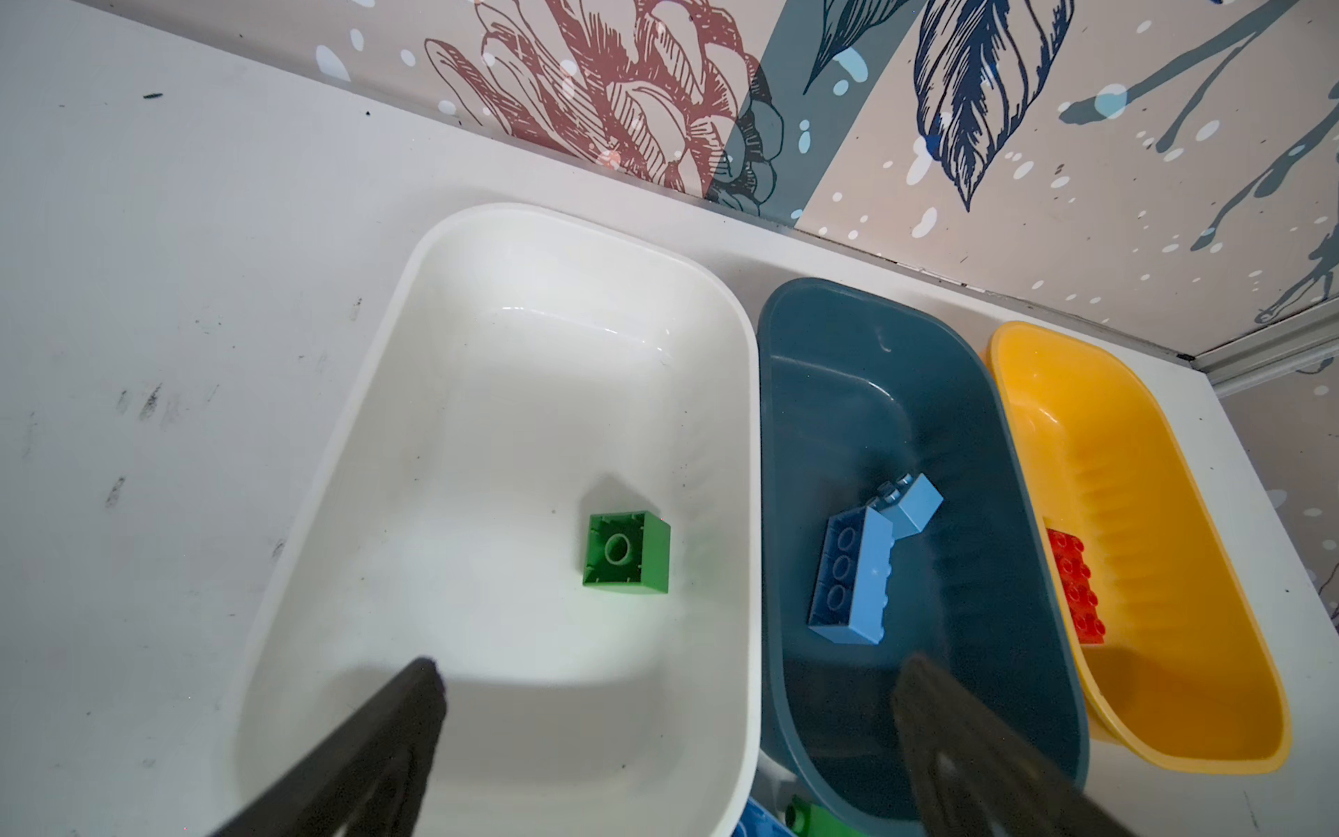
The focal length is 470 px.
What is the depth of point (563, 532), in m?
0.235
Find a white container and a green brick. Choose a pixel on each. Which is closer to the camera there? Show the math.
White container: pixel (555, 390), depth ~ 26.3 cm
Green brick: pixel (630, 538), depth ~ 22.1 cm
Depths: 22.1 < 26.3
Closer: green brick
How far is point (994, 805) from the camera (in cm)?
6.8
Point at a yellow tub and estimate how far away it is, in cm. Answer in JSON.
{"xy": [1183, 690], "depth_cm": 29.7}
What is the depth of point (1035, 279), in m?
0.479
